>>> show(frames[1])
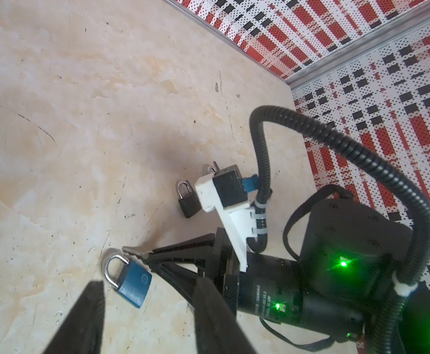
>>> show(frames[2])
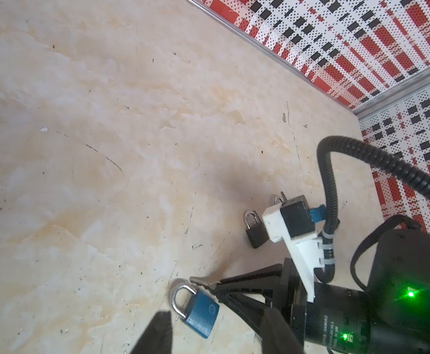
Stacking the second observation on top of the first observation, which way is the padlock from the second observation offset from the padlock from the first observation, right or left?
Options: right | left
right
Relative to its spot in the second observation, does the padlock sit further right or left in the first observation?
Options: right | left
left
